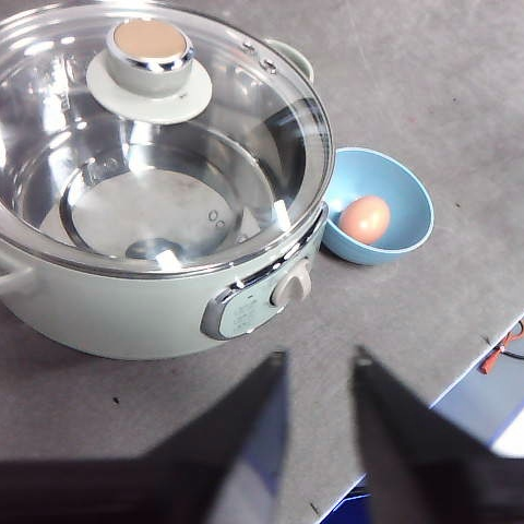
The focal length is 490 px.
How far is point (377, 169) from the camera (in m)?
0.474
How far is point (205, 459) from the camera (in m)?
0.076
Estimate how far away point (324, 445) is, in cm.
37.1
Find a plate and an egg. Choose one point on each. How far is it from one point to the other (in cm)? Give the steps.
Plate: pixel (412, 236), depth ≈ 44.4 cm
Egg: pixel (364, 217), depth ≈ 46.0 cm
Difference across the image ≈ 4.5 cm
Depth difference = 46.0 − 44.4 = 1.6 cm
Distance = √(difference across the image² + depth difference²) = √(4.5² + 1.6²) = 4.8 cm
